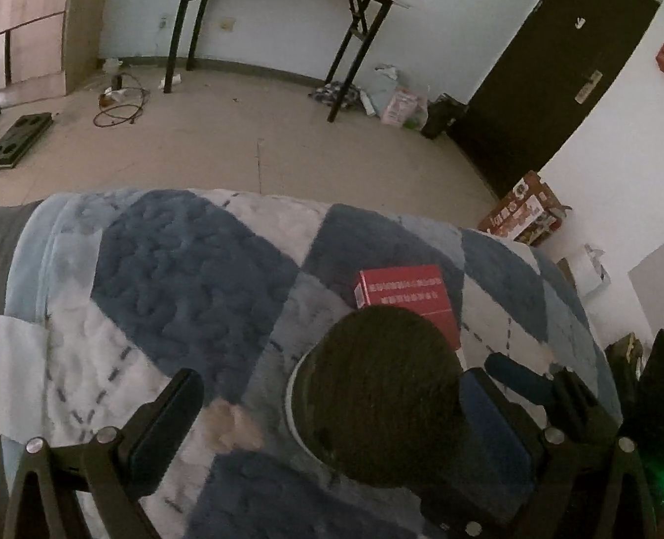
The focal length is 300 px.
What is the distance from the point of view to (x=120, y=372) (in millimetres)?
116

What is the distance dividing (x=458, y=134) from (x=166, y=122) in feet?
5.811

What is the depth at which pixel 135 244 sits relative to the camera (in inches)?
6.01

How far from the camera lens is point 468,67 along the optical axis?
1496mm

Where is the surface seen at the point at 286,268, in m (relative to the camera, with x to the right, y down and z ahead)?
(-0.028, -0.001, 0.186)

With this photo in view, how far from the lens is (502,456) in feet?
0.218

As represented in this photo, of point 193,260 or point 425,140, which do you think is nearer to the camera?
point 193,260

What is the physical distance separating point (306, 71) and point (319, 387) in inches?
72.36

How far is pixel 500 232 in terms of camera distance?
1138 millimetres

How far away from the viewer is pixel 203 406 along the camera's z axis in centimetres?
12.7

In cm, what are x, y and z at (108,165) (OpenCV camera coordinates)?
(-71.4, -34.5, 74.0)

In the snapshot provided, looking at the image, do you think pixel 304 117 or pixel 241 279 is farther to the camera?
pixel 304 117

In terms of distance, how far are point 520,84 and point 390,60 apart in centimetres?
80.0

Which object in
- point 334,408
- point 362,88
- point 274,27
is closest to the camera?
point 334,408

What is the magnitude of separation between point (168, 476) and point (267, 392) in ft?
0.224

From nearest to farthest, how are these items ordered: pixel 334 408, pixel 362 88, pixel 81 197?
pixel 334 408, pixel 81 197, pixel 362 88

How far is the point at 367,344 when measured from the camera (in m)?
0.111

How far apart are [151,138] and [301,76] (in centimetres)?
101.1

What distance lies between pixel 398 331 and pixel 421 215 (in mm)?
1160

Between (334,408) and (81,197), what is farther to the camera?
(81,197)

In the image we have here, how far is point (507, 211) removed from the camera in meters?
1.111

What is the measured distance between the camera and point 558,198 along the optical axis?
1.131 meters

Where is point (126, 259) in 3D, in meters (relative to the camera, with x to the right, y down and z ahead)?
(-0.118, -0.007, 0.146)
